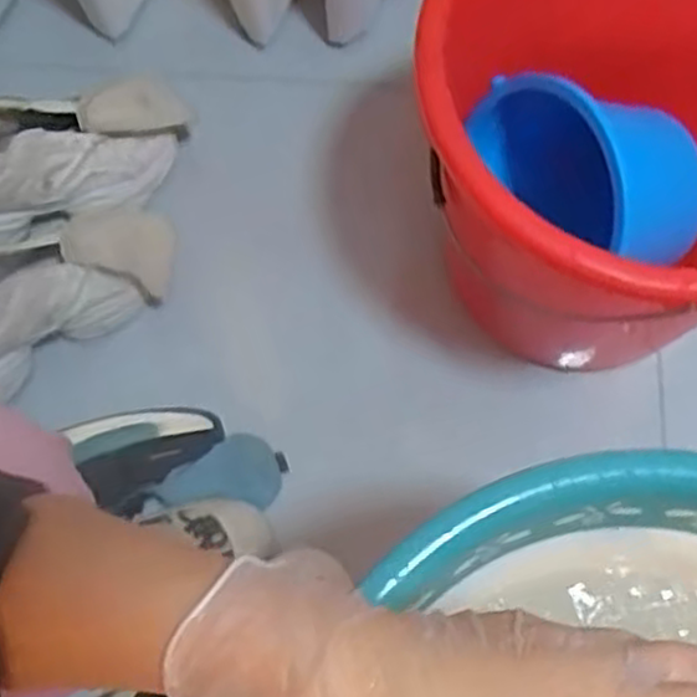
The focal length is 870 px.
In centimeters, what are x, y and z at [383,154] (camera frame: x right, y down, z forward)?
(4.1, -22.0, 100.0)

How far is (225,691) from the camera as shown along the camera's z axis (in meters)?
0.254

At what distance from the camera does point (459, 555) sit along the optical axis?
1.346ft

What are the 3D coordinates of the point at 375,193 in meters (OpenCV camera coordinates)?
(0.033, -0.183, 1.040)

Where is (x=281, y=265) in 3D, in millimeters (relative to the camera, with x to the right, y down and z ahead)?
(-84, -105, 1112)

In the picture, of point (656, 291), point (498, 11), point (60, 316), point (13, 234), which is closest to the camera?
point (656, 291)

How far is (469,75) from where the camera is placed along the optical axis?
72.1cm

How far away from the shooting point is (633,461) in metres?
0.409

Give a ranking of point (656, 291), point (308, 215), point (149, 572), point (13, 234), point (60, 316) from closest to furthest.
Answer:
point (149, 572) < point (656, 291) < point (60, 316) < point (13, 234) < point (308, 215)

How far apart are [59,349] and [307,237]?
38.2cm

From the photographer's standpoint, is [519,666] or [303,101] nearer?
[519,666]

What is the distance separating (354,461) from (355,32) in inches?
16.99

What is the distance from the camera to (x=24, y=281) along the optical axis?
2.369 ft

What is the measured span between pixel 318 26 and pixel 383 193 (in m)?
0.209

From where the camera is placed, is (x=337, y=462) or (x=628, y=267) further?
(x=337, y=462)

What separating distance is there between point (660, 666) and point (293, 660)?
0.115 metres

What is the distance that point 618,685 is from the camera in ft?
0.813

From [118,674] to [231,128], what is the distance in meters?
0.776

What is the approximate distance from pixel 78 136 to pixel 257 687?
0.644 meters

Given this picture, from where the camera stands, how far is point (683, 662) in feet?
0.879

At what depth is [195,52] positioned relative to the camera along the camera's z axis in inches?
36.07

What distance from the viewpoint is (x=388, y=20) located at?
0.883 m

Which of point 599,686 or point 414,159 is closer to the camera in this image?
point 599,686
